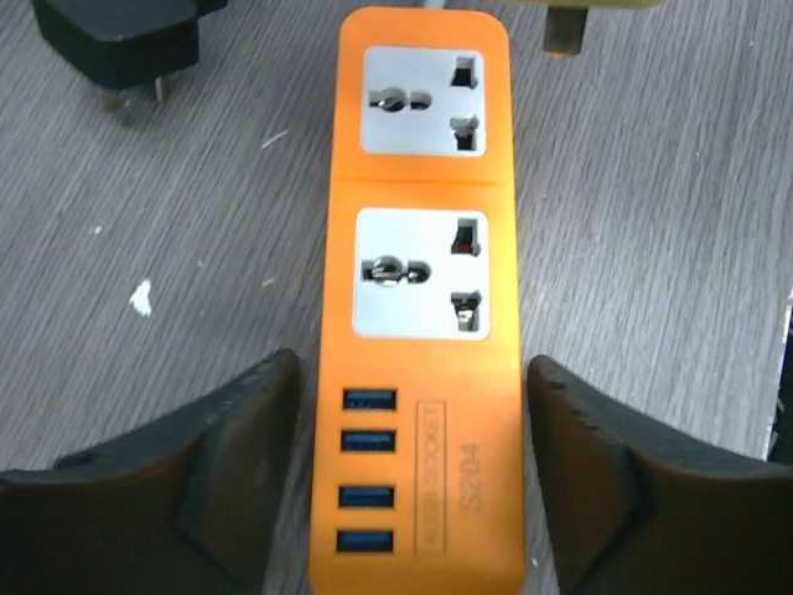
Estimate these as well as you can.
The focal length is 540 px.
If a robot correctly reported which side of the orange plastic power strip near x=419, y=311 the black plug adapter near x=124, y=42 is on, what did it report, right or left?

left

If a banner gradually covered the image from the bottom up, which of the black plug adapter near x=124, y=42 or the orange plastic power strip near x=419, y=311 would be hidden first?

the orange plastic power strip

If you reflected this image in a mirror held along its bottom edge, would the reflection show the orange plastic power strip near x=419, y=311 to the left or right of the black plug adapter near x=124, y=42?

right

